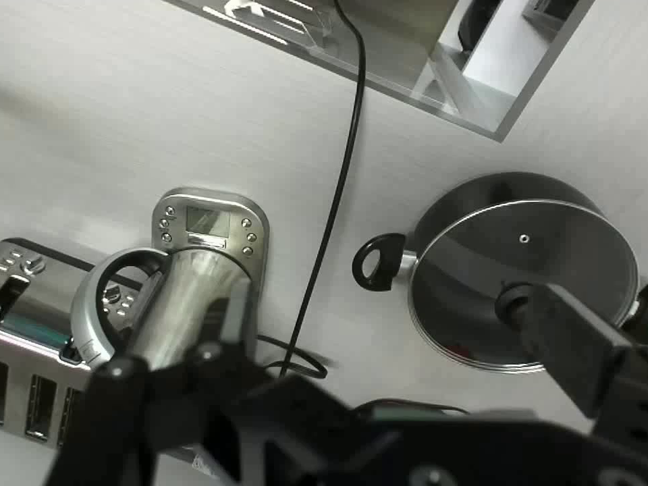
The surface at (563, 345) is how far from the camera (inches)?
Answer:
5.7 inches.
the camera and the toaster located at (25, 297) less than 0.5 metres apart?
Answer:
No.
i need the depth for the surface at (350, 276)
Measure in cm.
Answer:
74.5 centimetres.
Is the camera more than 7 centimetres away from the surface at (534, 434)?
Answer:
Yes.
